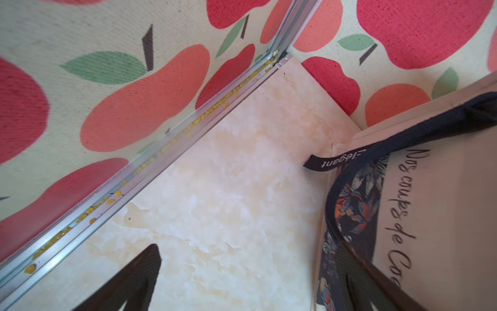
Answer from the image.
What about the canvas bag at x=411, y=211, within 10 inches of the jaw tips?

yes

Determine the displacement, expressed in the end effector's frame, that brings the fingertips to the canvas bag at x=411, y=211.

6.5 inches to the right; 1.5 inches down; 2.7 inches forward

